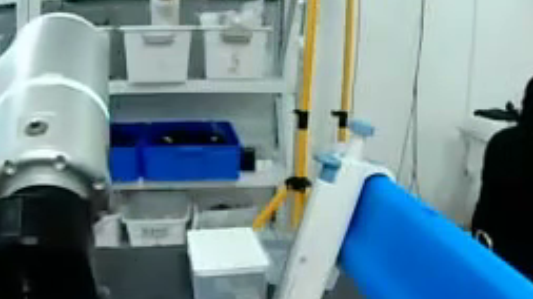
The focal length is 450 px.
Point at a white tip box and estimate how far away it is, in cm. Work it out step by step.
Location: (226, 257)
Opposite edges: (193, 270), (269, 265)
Span in pixels = sqrt((269 - 193)^2 + (270 - 265)^2) = 76 px
Actual span ≈ 10.2 cm
Depth = focal length * actual span / span in pixels = 450 * 10.2 / 76 = 60.4 cm
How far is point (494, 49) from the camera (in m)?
2.528
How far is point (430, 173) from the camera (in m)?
2.720
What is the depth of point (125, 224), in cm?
199.4
